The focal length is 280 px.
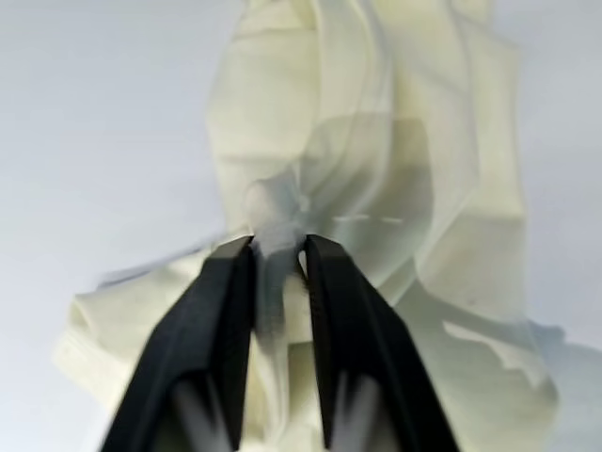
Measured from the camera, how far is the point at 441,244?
115mm

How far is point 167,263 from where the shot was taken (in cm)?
15.5

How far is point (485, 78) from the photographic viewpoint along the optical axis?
0.12 m

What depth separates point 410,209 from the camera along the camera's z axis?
0.11m

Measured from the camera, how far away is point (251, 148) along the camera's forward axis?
5.29 inches

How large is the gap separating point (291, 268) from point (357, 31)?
97 mm

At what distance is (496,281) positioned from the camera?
115 mm

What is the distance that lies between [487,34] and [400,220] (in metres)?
0.11

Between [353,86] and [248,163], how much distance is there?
0.06 m

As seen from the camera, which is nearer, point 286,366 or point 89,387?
point 286,366

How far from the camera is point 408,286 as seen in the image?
0.387ft

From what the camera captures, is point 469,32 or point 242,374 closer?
point 242,374

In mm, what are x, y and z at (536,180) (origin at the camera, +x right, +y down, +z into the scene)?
(103, -25, 124)

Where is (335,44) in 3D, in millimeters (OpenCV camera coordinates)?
(14, -76, 112)

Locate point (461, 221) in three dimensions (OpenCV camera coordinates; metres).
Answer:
(0.066, -0.007, 0.117)

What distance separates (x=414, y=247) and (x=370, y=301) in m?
0.06

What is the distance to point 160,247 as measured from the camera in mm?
159

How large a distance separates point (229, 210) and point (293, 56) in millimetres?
77

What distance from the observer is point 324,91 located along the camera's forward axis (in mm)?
114

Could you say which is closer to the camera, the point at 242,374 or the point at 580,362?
the point at 242,374

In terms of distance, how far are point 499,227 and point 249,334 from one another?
0.356ft
